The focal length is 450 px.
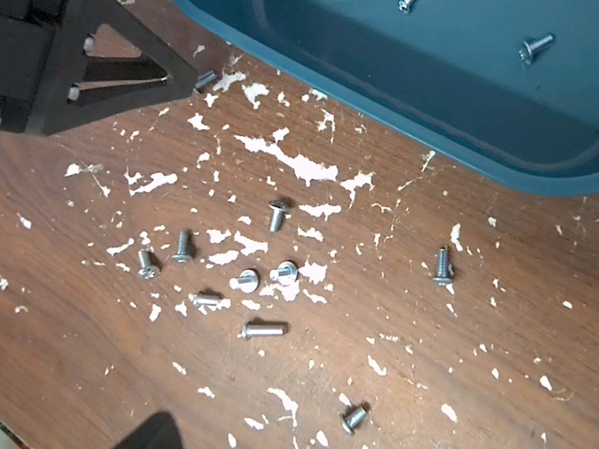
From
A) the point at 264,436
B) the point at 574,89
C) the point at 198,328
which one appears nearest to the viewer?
the point at 574,89

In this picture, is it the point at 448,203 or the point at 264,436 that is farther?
the point at 264,436

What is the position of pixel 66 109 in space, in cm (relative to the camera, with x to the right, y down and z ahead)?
(-9.3, -4.5, 20.4)

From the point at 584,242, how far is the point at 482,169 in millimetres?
83

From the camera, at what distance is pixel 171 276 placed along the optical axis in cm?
28.9

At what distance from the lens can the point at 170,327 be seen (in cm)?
28.7

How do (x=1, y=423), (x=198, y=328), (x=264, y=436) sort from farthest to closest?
(x=1, y=423) > (x=198, y=328) > (x=264, y=436)

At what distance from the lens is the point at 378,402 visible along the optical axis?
230mm

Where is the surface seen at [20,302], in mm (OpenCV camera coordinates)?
(-176, 45, 339)

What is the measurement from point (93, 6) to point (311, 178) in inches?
4.77

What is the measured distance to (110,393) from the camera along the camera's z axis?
11.95 inches

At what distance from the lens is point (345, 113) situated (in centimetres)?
24.6

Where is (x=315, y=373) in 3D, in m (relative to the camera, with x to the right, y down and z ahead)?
(0.011, 0.073, 0.246)

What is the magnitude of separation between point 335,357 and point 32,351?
0.206m

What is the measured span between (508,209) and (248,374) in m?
0.163

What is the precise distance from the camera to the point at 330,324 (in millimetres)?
243

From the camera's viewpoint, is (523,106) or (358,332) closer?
(523,106)

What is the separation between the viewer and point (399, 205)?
22.9 centimetres

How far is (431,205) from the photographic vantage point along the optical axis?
0.222m

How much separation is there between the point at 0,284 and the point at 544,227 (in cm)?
34.7

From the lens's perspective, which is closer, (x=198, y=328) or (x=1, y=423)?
(x=198, y=328)

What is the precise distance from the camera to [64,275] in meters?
0.325

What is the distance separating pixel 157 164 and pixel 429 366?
0.198 meters
